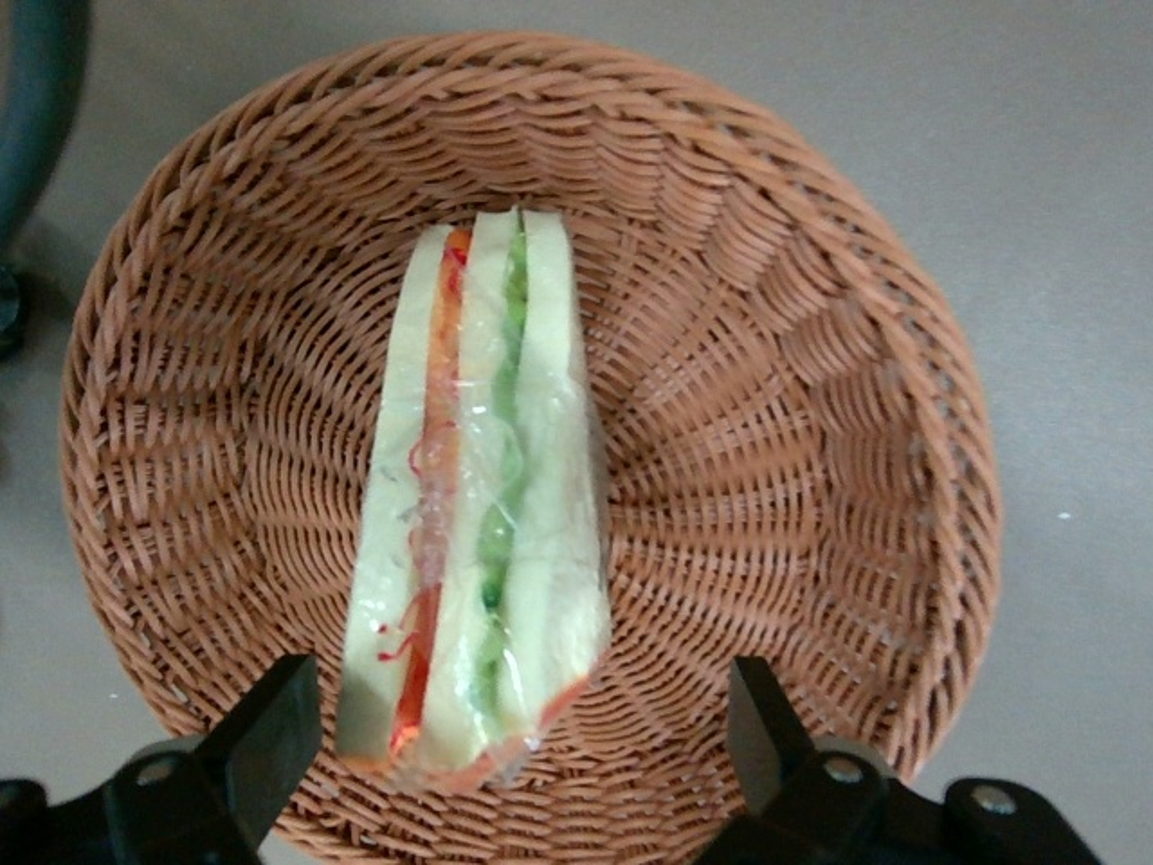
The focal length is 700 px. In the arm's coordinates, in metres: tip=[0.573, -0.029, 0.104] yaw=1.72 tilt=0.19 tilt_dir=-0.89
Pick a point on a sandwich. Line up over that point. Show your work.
Sandwich: at (478, 523)
Spot straight below the gripper: (529, 665)
Gap right in the picture: about -0.011 m
Gap up in the picture: about 0.035 m
Picture right, in the arm's axes = (cos(yaw), sin(yaw)) = (cos(1.72), sin(1.72)) = (-0.149, 0.989)
Picture up, in the arm's axes = (-sin(yaw), cos(yaw)) = (-0.989, -0.149)
Move = gap right * picture right + gap up * picture up = -0.011 * (-0.149, 0.989) + 0.035 * (-0.989, -0.149) = (-0.033, -0.016) m
New position = tip + move = (0.573, -0.029) + (-0.033, -0.016) = (0.540, -0.045) m
Distance to move = sqrt((-0.033)^2 + (-0.016)^2) = 0.037 m
Already lined up (within 0.02 m)? 0.037 >= 0.02, so no
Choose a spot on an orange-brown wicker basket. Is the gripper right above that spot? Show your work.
Orange-brown wicker basket: at (811, 359)
Spot straight below the gripper: (529, 665)
Gap right in the picture: about 0.071 m
Gap up in the picture: about 0.061 m
Picture right, in the arm's axes = (cos(yaw), sin(yaw)) = (cos(1.72), sin(1.72)) = (-0.149, 0.989)
Picture up, in the arm's axes = (-sin(yaw), cos(yaw)) = (-0.989, -0.149)
Move = gap right * picture right + gap up * picture up = 0.071 * (-0.149, 0.989) + 0.061 * (-0.989, -0.149) = (-0.071, 0.061) m
New position = tip + move = (0.573, -0.029) + (-0.071, 0.061) = (0.502, 0.032) m
Distance to move = sqrt((-0.071)^2 + 0.061^2) = 0.094 m
Lined up (within 0.02 m)? 0.094 >= 0.02, so no
